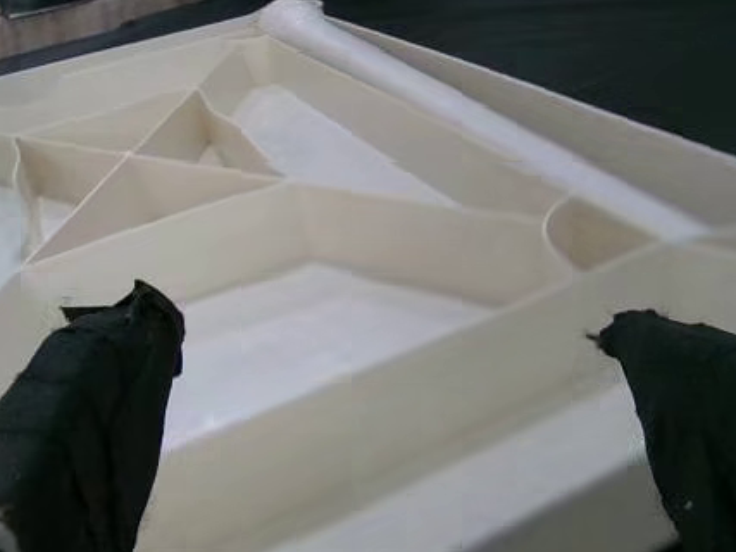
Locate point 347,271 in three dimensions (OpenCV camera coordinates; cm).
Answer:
(-0.7, -0.1, 22.8)

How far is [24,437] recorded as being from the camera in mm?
64

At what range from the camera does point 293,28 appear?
395 millimetres

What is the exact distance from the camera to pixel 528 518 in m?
0.111

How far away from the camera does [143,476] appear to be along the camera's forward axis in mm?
86

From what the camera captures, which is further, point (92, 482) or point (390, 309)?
point (390, 309)

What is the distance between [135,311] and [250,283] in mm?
138

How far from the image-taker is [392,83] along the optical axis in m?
0.291

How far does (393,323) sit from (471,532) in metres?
0.097

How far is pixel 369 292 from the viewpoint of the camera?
8.59 inches

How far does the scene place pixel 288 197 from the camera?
0.736 feet

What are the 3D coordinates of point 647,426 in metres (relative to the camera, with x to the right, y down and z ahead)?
(0.037, 0.020, 0.095)

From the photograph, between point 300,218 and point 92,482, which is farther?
point 300,218

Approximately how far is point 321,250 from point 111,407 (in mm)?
156

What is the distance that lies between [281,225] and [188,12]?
22.78 inches

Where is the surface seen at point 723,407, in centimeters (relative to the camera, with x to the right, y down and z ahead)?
(3.9, 1.4, 7.7)

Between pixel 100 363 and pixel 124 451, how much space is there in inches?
0.43

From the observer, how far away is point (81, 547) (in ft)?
0.228

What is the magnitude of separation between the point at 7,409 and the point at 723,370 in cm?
7.5

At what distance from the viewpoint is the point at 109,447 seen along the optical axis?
0.076m
